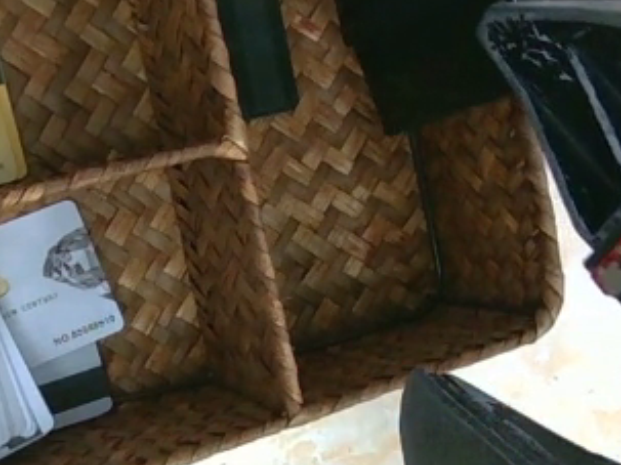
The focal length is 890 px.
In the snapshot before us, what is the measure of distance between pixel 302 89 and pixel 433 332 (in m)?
0.112

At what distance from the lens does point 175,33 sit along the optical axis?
30.3 cm

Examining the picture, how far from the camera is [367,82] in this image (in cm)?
36.7

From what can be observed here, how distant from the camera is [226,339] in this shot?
13.14 inches

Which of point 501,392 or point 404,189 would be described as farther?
point 501,392

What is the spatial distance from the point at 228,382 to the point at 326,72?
13.5 cm

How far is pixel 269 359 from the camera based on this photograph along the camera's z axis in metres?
0.298

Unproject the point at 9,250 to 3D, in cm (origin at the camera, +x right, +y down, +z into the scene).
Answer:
(-11.2, 0.7, 31.7)

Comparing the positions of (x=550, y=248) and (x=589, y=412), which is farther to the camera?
(x=589, y=412)

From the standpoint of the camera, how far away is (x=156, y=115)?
0.345 metres

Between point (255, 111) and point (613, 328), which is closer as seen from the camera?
point (255, 111)

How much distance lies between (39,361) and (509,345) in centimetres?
17.0

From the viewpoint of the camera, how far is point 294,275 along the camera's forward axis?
37.5 centimetres

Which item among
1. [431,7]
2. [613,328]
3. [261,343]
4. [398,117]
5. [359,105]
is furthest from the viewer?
[613,328]

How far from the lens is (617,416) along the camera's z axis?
45.8cm

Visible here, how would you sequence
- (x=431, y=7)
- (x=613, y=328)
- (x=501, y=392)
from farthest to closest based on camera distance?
1. (x=613, y=328)
2. (x=501, y=392)
3. (x=431, y=7)

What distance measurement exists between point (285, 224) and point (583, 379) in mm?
174

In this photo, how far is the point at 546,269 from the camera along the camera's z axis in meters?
0.335

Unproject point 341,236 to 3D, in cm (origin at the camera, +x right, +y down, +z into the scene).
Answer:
(1.1, 0.2, 38.4)

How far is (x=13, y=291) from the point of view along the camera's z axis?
0.316 m

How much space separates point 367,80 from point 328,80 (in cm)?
2.0

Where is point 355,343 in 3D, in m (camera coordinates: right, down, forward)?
(0.017, 0.046, 0.374)

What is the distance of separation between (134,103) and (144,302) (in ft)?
0.257
